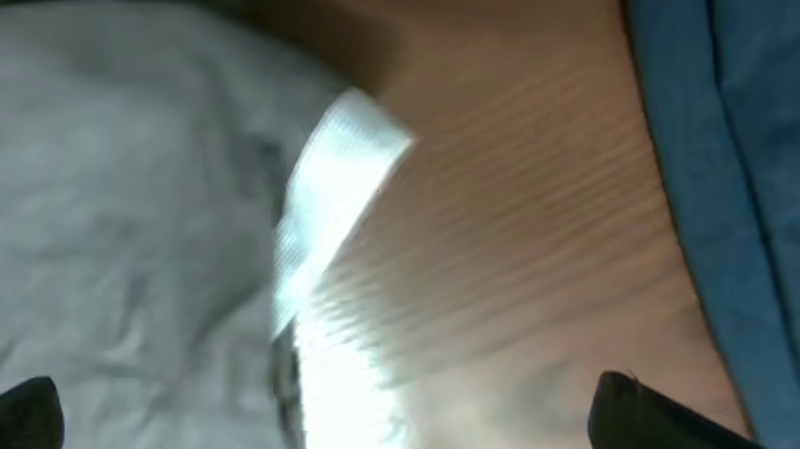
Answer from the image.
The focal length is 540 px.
| lateral correction for the fabric seen at column 741, row 0 | Right: 13.6 cm |
| jaw tips to the fabric seen at column 741, row 0 forward along the gripper's pointing direction | 11.7 cm |
| up-down alignment to the fabric seen at column 741, row 0, tool frame | Up: 6.5 cm |
